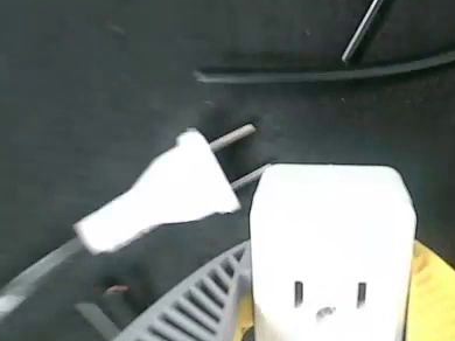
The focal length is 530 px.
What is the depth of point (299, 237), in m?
0.100
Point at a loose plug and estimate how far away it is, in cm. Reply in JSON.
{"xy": [172, 194], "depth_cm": 14.3}
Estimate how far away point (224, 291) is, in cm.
10.8
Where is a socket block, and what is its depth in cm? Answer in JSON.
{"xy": [328, 228], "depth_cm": 9.9}
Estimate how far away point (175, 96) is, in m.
0.151
